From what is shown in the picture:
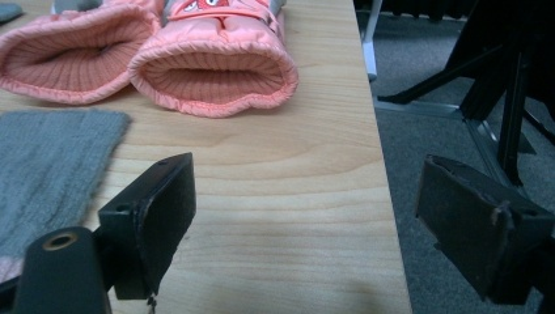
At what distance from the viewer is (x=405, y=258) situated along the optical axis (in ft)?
2.49

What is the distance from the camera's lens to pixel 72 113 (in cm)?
16.8

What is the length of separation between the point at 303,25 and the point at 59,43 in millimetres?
215

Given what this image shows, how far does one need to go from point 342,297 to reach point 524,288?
0.06 meters

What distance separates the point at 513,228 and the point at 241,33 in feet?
0.48

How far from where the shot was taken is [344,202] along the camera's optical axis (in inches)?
5.72

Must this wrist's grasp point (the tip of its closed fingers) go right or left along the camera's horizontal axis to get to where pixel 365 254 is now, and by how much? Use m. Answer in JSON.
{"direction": "right", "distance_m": 0.031}

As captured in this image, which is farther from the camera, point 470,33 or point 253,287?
point 470,33

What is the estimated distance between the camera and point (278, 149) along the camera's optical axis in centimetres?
16.9

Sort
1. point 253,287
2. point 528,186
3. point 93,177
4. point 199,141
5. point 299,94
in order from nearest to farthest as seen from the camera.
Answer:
point 253,287 → point 93,177 → point 199,141 → point 299,94 → point 528,186

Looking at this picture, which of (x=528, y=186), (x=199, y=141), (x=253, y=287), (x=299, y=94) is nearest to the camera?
(x=253, y=287)

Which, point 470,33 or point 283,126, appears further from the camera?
point 470,33

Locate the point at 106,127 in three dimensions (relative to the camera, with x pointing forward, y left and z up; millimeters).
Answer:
(167, 100, 17)

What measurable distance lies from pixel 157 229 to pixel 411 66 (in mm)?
1614

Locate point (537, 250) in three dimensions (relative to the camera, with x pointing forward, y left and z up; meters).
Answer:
(0.062, -0.057, -0.020)

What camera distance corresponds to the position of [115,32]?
18.2 cm

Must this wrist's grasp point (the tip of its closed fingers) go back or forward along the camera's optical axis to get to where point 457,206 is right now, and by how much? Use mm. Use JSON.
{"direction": "back", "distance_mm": 37}

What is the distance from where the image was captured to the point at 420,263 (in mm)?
749

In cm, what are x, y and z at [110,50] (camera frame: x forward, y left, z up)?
(18.8, 11.1, 7.1)

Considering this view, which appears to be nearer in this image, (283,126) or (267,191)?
(267,191)

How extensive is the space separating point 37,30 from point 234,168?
0.455 ft

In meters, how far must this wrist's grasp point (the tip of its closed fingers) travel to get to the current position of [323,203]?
0.04

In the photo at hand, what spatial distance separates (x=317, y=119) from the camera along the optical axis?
0.624 ft

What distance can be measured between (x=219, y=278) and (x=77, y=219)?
0.234ft

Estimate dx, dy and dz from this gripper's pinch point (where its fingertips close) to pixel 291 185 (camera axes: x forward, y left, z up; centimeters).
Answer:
(3.9, 0.1, -0.9)

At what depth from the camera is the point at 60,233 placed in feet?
0.20

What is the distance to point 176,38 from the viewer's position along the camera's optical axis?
159 millimetres
